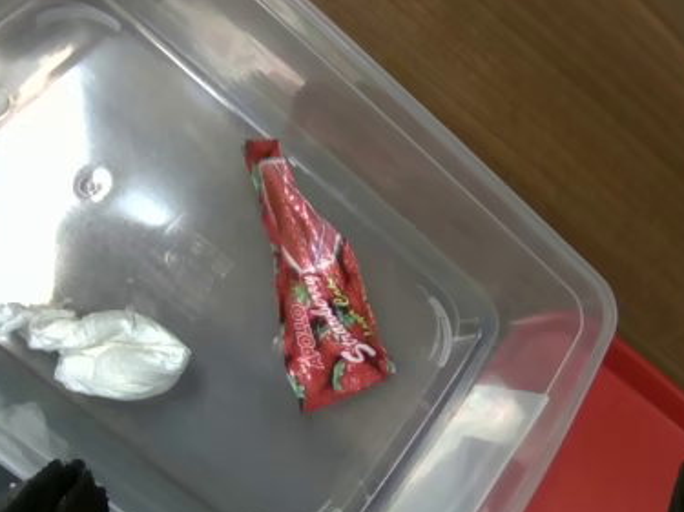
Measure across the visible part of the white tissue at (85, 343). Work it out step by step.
Real size ~ 3.2 cm
Edge pixels: (82, 391), (87, 315)
Size in pixels = sqrt((87 - 82)**2 + (391 - 315)**2) = 76 px
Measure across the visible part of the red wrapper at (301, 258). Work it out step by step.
Real size ~ 13.5 cm
Edge pixels: (260, 141), (349, 395)
Size in pixels = sqrt((349 - 260)**2 + (395 - 141)**2) = 269 px
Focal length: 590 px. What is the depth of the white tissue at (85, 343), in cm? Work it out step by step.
Depth = focal length * real size / size in pixels = 590 * 3.2 / 76 = 24.8 cm
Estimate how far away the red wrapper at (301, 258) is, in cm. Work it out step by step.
Depth = focal length * real size / size in pixels = 590 * 13.5 / 269 = 29.6 cm
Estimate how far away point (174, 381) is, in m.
0.26
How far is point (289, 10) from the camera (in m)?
0.23
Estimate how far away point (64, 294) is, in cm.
27.2
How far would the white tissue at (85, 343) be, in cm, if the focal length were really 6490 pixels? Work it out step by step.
Depth = focal length * real size / size in pixels = 6490 * 3.2 / 76 = 273.3 cm
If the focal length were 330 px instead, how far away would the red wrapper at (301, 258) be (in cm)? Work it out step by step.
Depth = focal length * real size / size in pixels = 330 * 13.5 / 269 = 16.6 cm
